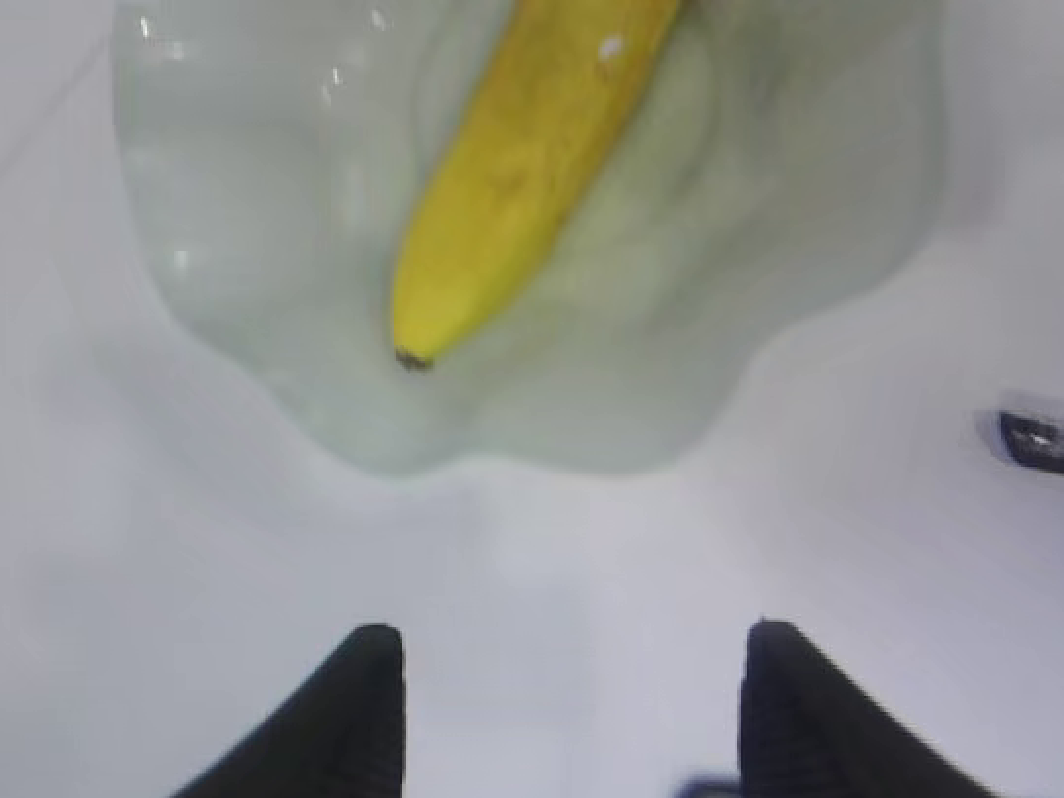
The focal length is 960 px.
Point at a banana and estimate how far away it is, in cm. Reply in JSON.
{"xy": [557, 97], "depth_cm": 23.9}
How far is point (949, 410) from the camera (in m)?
0.244
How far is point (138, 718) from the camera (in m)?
0.325
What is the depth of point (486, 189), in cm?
24.2
